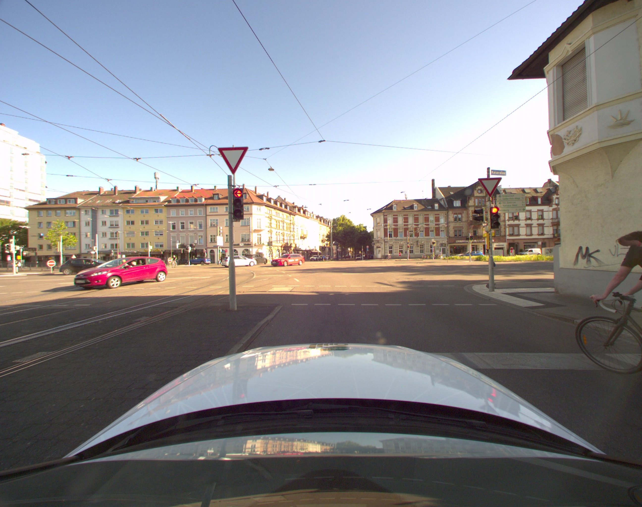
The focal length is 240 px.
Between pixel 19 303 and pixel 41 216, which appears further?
pixel 41 216

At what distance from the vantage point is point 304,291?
9.34 meters

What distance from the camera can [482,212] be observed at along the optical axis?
29.5 feet

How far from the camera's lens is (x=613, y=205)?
20.1 feet

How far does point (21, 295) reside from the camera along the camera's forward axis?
984cm

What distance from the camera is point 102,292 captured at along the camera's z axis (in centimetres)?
999

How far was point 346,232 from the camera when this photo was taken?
6836 centimetres

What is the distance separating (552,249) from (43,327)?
44.3ft

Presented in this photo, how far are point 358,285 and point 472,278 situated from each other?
6.97 meters

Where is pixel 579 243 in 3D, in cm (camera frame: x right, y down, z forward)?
(731, -25, 691)

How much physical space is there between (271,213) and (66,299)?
5609cm

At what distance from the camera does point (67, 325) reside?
515 centimetres

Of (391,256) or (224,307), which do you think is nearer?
(224,307)

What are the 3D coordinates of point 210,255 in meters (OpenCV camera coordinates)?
(-28.11, 0.71, 58.68)

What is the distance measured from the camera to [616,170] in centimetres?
600

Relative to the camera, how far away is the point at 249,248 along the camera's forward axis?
2283 inches

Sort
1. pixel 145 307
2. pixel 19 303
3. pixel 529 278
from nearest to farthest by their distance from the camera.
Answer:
pixel 145 307, pixel 19 303, pixel 529 278

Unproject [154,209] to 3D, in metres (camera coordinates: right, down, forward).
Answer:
(-41.92, -10.24, 58.79)

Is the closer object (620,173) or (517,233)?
(620,173)

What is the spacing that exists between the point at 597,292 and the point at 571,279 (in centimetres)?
561

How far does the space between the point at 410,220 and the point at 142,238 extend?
213 ft

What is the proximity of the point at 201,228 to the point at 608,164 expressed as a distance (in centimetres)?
6495

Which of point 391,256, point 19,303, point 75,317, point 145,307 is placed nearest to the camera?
point 75,317
